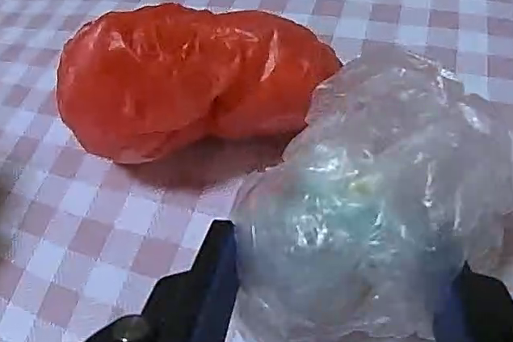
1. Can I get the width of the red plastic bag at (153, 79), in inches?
1.7 in
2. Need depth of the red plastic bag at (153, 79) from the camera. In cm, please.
14.0 cm
